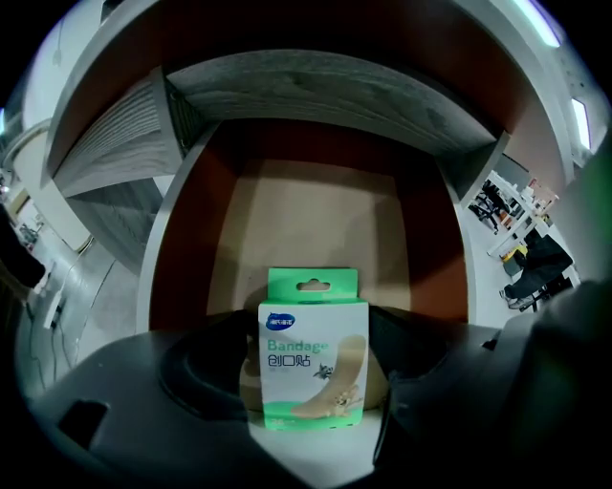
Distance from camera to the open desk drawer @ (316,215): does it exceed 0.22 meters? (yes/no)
No
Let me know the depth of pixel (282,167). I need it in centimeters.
14 centimeters
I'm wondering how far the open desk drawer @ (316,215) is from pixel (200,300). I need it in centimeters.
12 centimeters
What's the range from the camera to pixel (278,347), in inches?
3 inches
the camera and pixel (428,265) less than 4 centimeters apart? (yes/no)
No
